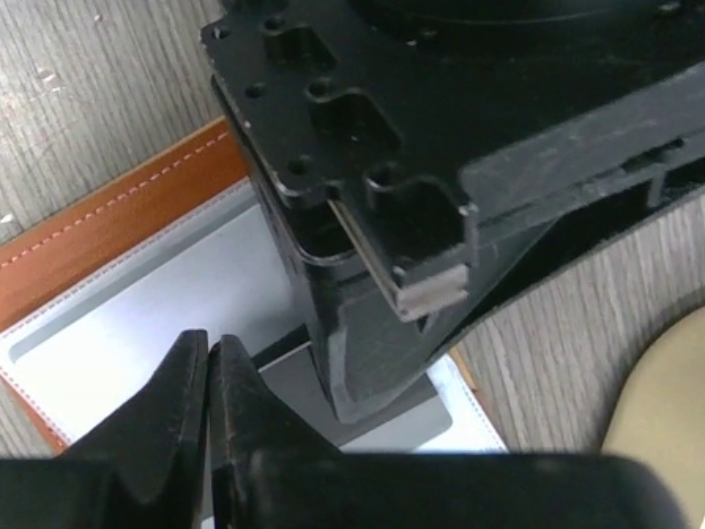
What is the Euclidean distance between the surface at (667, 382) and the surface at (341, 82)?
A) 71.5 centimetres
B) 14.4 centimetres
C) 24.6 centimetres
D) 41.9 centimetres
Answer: B
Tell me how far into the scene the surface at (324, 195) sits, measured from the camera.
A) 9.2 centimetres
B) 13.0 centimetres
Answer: A
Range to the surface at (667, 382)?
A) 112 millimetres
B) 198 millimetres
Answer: B
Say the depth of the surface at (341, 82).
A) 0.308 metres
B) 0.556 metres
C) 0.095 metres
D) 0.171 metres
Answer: C
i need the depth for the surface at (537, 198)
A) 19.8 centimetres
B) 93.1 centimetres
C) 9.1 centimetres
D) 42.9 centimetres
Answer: C
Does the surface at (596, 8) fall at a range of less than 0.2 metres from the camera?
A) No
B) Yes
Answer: B
